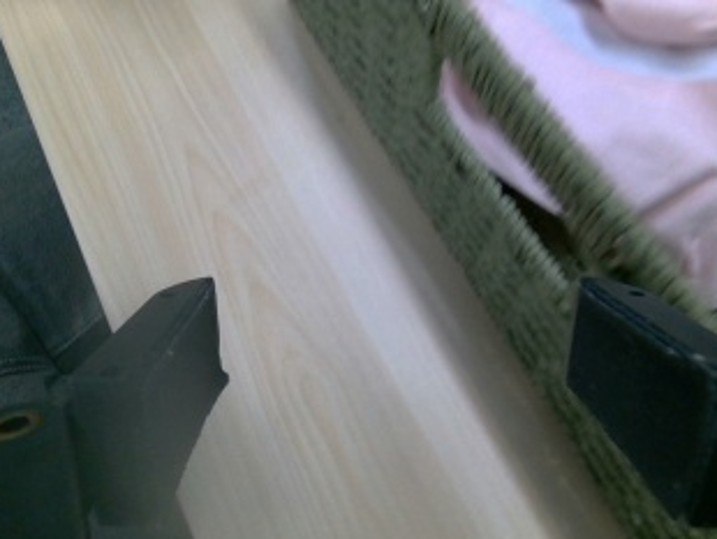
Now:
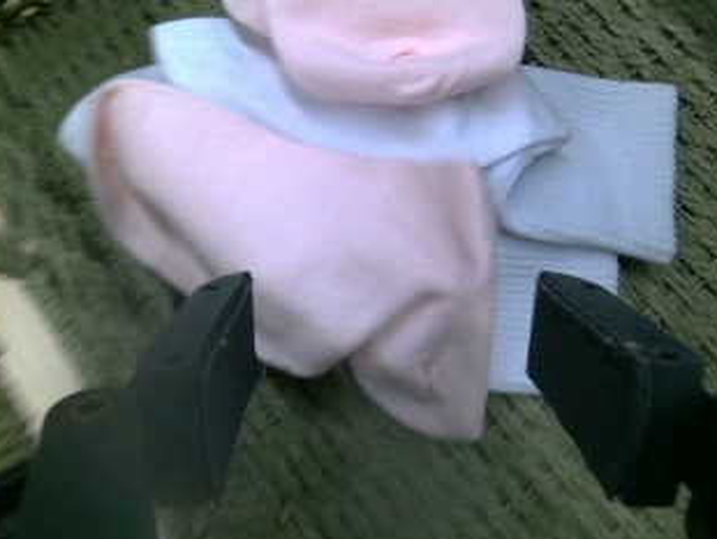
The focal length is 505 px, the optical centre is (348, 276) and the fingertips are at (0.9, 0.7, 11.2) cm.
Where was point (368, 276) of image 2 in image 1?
[667, 153]
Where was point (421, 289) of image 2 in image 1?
[709, 166]
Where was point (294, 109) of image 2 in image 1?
[587, 43]
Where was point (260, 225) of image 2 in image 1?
[580, 107]
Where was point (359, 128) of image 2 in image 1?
[640, 60]
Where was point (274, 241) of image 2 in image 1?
[591, 120]
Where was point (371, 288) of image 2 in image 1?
[668, 161]
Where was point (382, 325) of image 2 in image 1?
[672, 192]
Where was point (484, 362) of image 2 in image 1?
out of view
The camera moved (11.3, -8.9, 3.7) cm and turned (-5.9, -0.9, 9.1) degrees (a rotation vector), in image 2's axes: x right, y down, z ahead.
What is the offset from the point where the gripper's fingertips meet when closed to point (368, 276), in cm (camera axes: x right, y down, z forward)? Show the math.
In image 1: (667, 153)
Lens distortion: small
Without the rotation = (667, 153) rotated by (5.9, 0.9, -9.1) degrees = (661, 42)
Parallax in x = 661 - 368 = 293 px
Pixels from centre = 661 - 348 = 313 px
Depth = (focal length × move right - pixels from centre × move ahead) / parallax = (505 × 11.3 - 313 × 3.7) / 293 = (5706.5 - 1158.1) / 293 = 4548.4 / 293 = 15.5 cm
Right of the camera = (x - centre x) × depth / focal length = (368 - 348) × 15.5 / 505 = 0.6 cm
Down from the camera = (y - centre y) × depth / focal length = (276 - 276) × 15.5 / 505 = 0.0 cm
Offset = (right, down, depth) - fingertips = (0.6, 0.0, 15.5) - (0.9, 0.7, 11.2) = (-0.3, -0.7, 4.3) cm
Between the fingers? no
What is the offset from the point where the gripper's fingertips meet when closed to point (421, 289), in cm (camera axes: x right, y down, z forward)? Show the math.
In image 1: (709, 166)
Lens distortion: small
Without the rotation = (709, 166) rotated by (5.9, 0.9, -9.1) degrees = (707, 49)
Parallax in x = 707 - 421 = 286 px
Pixels from centre = 707 - 348 = 359 px
Depth = (focal length × move right - pixels from centre × move ahead) / parallax = (505 × 11.3 - 359 × 3.7) / 286 = (5706.5 - 1328.3) / 286 = 4378.2 / 286 = 15.3 cm
Right of the camera = (x - centre x) × depth / focal length = (421 - 348) × 15.3 / 505 = 2.2 cm
Down from the camera = (y - centre y) × depth / focal length = (289 - 276) × 15.3 / 505 = 0.4 cm
Offset = (right, down, depth) - fingertips = (2.2, 0.4, 15.3) - (0.9, 0.7, 11.2) = (1.3, -0.3, 4.1) cm
Between the fingers? no
